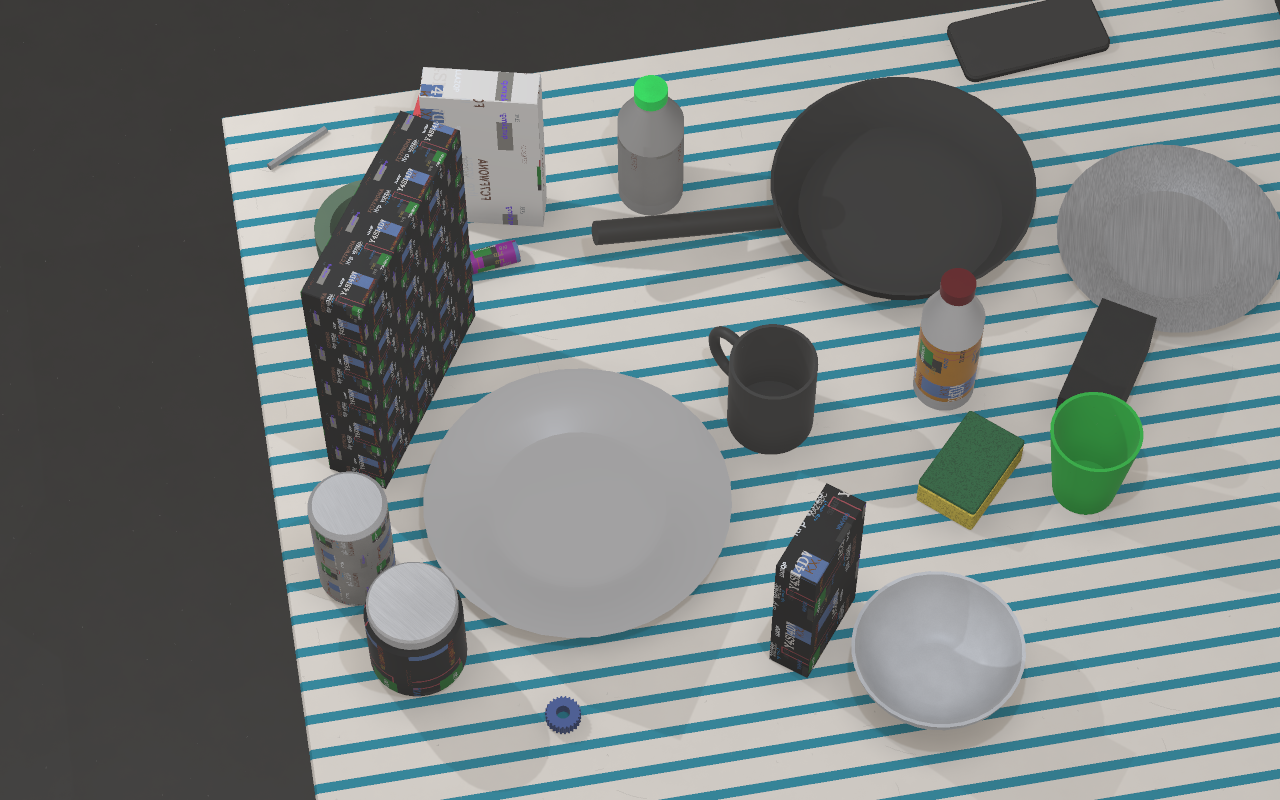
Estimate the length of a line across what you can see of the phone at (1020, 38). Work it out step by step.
Real size: about 14.3 cm
Edge pixels: (956, 54), (1100, 20)
Size in pixels = sqrt((1100 - 956)^2 + (54 - 20)^2) = 148 px
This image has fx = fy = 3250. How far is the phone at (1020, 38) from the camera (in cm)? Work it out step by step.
Depth = focal length * real size / size in pixels = 3250 * 14.3 / 148 = 314.0 cm
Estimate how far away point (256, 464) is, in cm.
389.7
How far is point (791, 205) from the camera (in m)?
2.948
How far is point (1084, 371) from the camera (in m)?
2.812
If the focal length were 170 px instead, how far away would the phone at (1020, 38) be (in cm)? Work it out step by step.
Depth = focal length * real size / size in pixels = 170 * 14.3 / 148 = 16.4 cm
